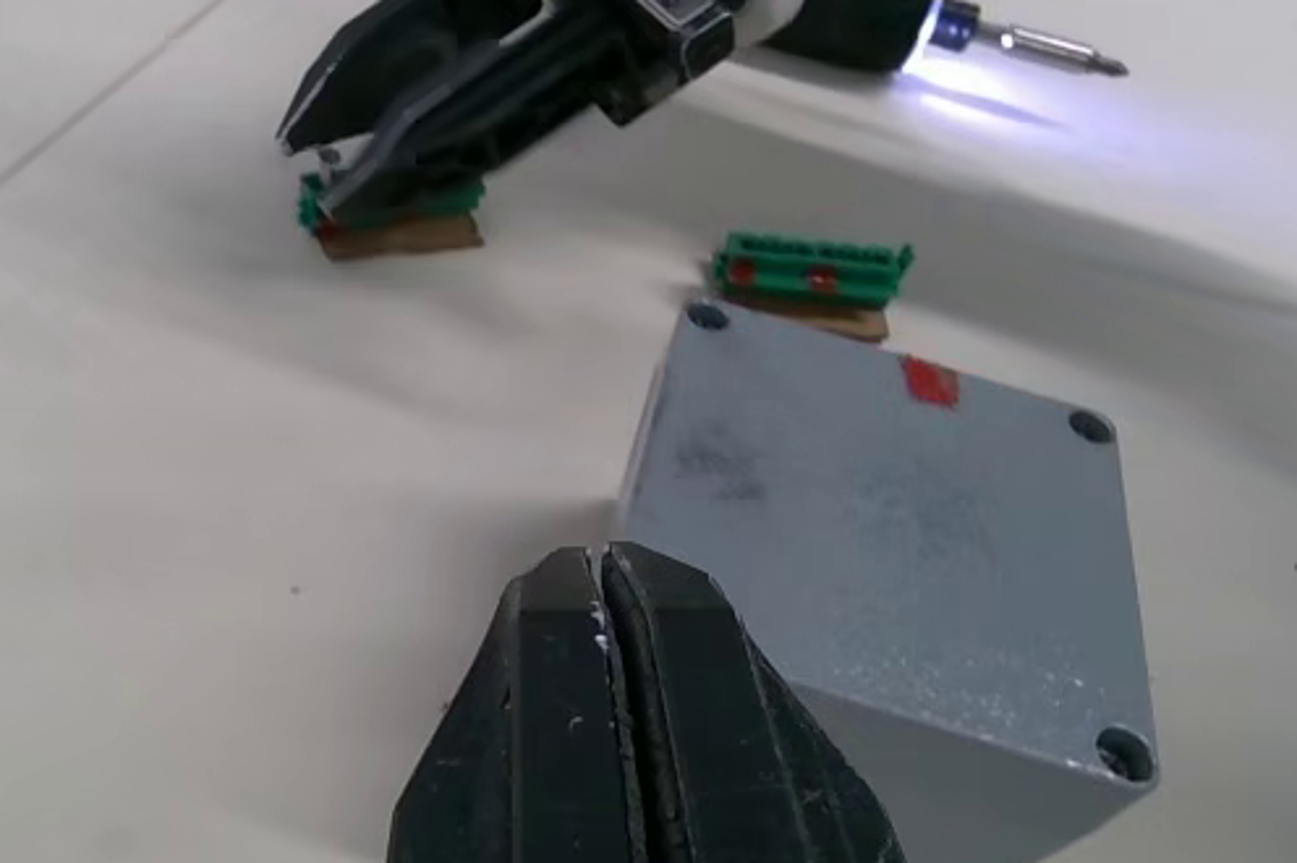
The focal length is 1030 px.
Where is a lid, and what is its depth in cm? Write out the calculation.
Pixel: (895, 461)
Opposite edges: (636, 464), (1135, 611)
Apparent size = sqrt((1135 - 636)**2 + (611 - 464)**2) = 520 px
Actual size ~ 7.0 cm
Distance = focal length * actual size / apparent size = 1030 * 7.0 / 520 = 13.9 cm
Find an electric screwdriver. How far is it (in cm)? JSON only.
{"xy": [895, 11], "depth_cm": 30.3}
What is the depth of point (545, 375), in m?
0.217
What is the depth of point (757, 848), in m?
0.058
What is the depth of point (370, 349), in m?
0.215
